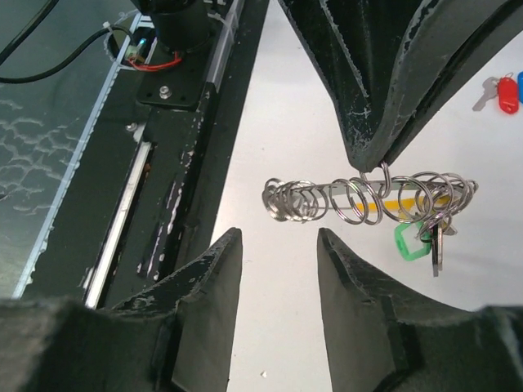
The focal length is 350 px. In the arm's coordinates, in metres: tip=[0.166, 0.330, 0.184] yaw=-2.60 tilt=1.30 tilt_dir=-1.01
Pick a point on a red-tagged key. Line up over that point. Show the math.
Red-tagged key: at (507, 87)
Where the gripper would land: (293, 294)
Offset right in the picture ≈ 0.238 m
Offset up in the picture ≈ 0.216 m
Picture right, in the arm's axes = (cos(yaw), sin(yaw)) = (cos(-2.60), sin(-2.60)) = (-0.857, -0.516)
Picture up, in the arm's axes = (-sin(yaw), cos(yaw)) = (0.516, -0.857)
Move = offset right * picture right + offset up * picture up = 0.238 * (-0.857, -0.516) + 0.216 * (0.516, -0.857) = (-0.093, -0.308) m
Goal = tip + move = (0.166, 0.330) + (-0.093, -0.308) = (0.073, 0.022) m
Distance to move = sqrt((-0.093)^2 + (-0.308)^2) = 0.322 m
Already lined up (within 0.02 m)? 0.322 >= 0.02, so no
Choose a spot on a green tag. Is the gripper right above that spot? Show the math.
Green tag: at (411, 256)
Where the gripper would land: (293, 294)
Offset right in the picture ≈ 0.108 m
Offset up in the picture ≈ 0.032 m
Picture right, in the arm's axes = (cos(yaw), sin(yaw)) = (cos(-2.60), sin(-2.60)) = (-0.857, -0.516)
Picture up, in the arm's axes = (-sin(yaw), cos(yaw)) = (0.516, -0.857)
Move = offset right * picture right + offset up * picture up = 0.108 * (-0.857, -0.516) + 0.032 * (0.516, -0.857) = (-0.076, -0.083) m
Goal = tip + move = (0.166, 0.330) + (-0.076, -0.083) = (0.090, 0.247) m
Distance to move = sqrt((-0.076)^2 + (-0.083)^2) = 0.113 m
Lined up (within 0.02 m)? 0.113 >= 0.02, so no
